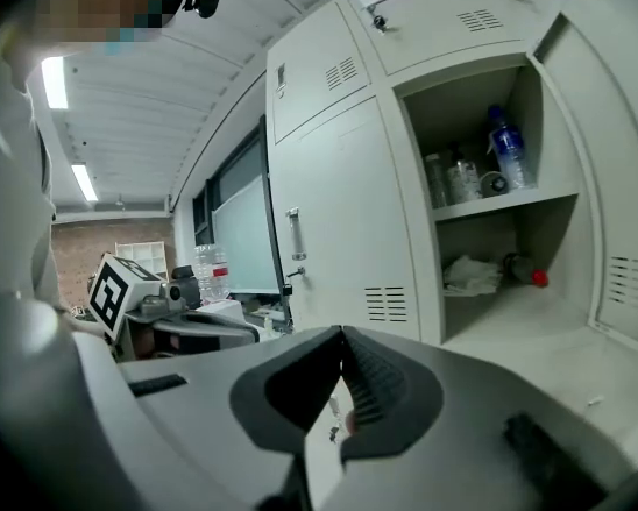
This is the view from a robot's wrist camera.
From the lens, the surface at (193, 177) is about 263.3cm away.
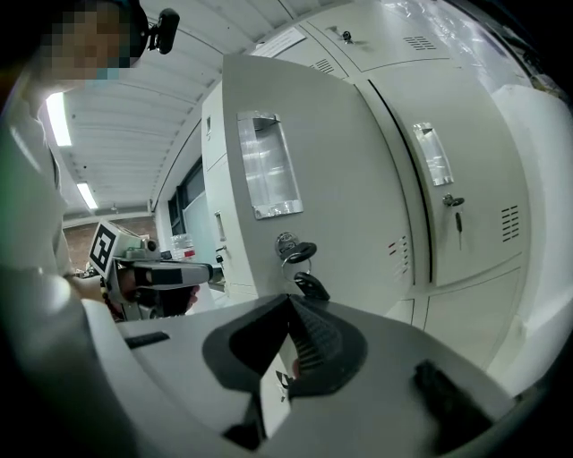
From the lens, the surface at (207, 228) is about 207.4cm away.
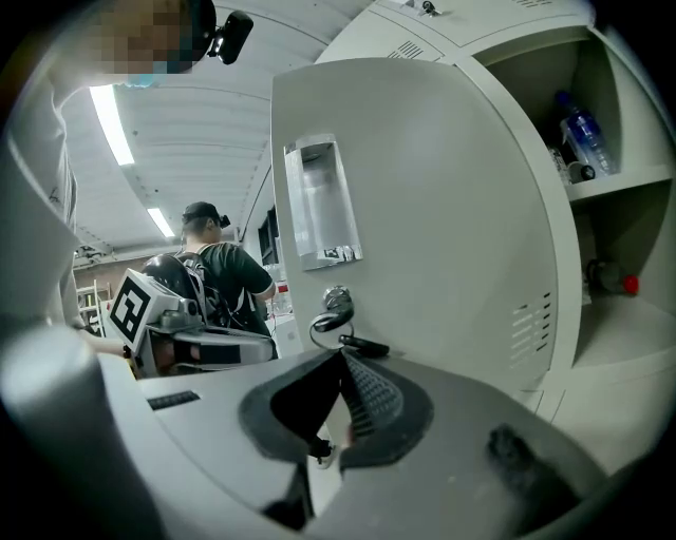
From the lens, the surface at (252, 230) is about 369.1cm away.
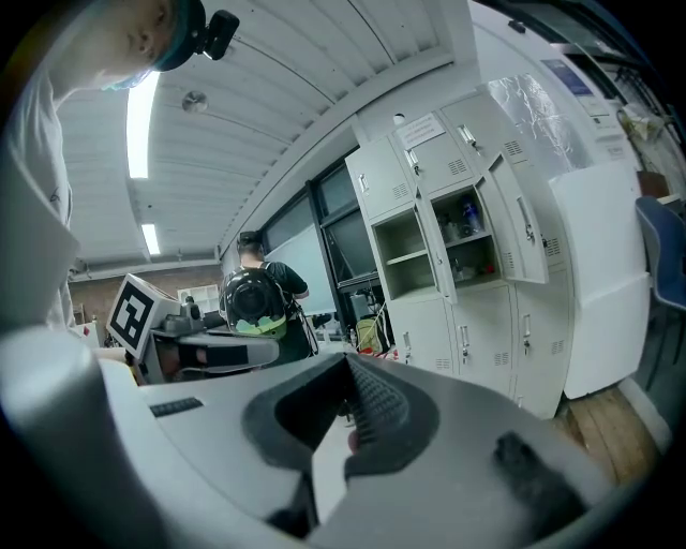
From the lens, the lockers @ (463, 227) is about 76.4cm away.
